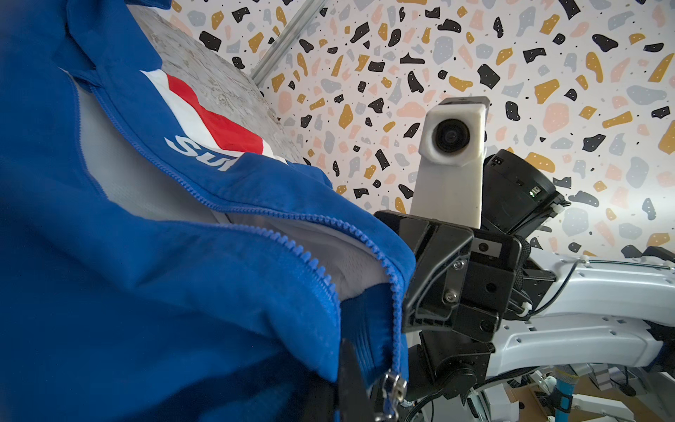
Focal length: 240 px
Prompt: Can you tell how far the spot at [557, 184] is from the camera in centimeters? No need to be exact.
Response: 57 centimeters

Prompt: whats closer to the camera the spot at [556, 159] or the spot at [105, 148]
Response: The spot at [105, 148]

Prompt: Give me the depth of the spot at [585, 200]. (Unit: centimeters) No need to be exact.
Response: 55 centimeters

Prompt: Please tell me the depth of the spot at [571, 203] as seen from the camera. (Unit: centimeters) No need to be exact.
Response: 56 centimeters

Prompt: What's the distance between the spot at [105, 148] and the spot at [557, 184] in centimeters? No need to be exact.
Response: 81 centimeters

Prompt: please estimate depth for the spot at [579, 91]
(Unit: centimeters) No need to be exact.
Response: 54 centimeters

